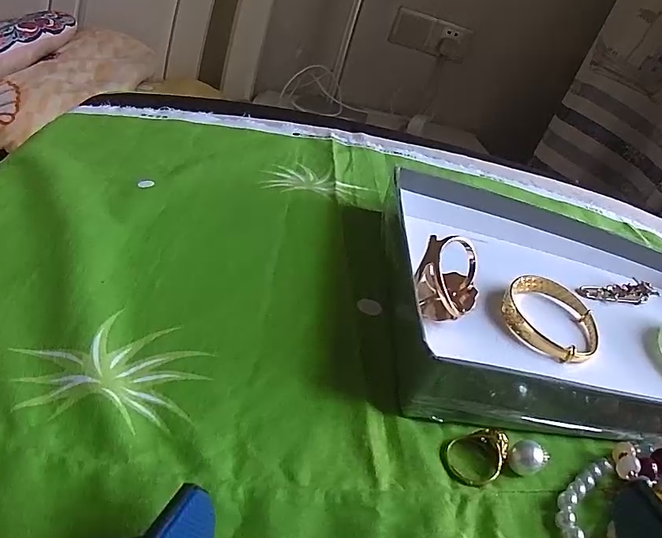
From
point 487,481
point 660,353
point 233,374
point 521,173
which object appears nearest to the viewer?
point 487,481

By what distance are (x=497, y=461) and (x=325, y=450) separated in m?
0.06

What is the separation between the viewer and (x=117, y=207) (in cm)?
25.4

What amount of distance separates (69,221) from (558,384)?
245mm

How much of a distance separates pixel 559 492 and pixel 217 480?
12.6 cm

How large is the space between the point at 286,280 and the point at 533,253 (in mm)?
177

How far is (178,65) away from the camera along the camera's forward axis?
3.204 ft

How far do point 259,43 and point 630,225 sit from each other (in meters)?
0.82

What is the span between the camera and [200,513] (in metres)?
0.10

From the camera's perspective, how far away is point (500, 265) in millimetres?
284

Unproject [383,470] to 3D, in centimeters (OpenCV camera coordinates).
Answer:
(1.7, 6.7, 15.2)

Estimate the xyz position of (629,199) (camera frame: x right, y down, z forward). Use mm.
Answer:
(530, -148, 760)

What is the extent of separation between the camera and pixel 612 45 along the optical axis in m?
0.73

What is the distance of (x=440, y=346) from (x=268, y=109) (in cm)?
31.8

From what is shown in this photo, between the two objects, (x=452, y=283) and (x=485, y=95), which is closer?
(x=452, y=283)

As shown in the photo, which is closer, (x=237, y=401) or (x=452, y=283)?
(x=237, y=401)

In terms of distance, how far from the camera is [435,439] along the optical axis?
0.550 feet

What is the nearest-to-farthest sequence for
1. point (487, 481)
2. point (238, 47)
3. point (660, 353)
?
1. point (487, 481)
2. point (660, 353)
3. point (238, 47)

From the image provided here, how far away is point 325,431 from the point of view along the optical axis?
0.16m

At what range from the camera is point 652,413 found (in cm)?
16.7

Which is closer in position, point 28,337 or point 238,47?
point 28,337

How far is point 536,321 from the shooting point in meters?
0.24

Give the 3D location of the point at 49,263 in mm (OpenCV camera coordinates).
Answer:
(-135, -8, 204)
